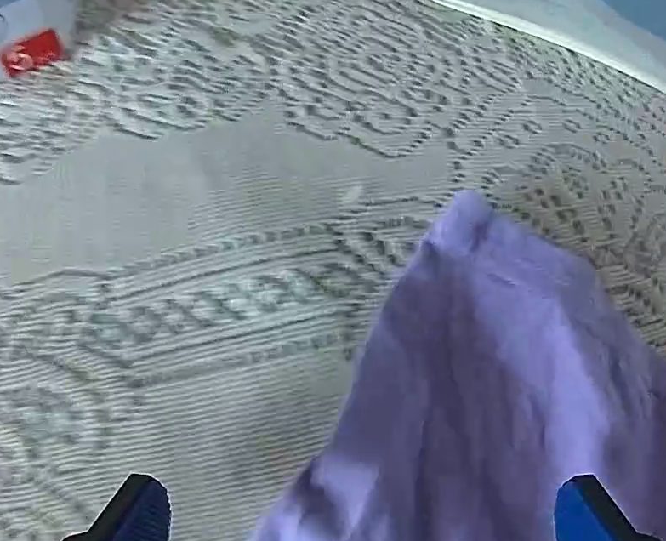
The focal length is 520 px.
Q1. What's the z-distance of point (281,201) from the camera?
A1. around 15.9 centimeters

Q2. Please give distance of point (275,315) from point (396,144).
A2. around 6.9 centimeters

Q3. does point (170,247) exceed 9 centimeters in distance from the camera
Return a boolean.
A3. true

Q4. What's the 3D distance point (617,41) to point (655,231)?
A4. around 8.5 centimeters

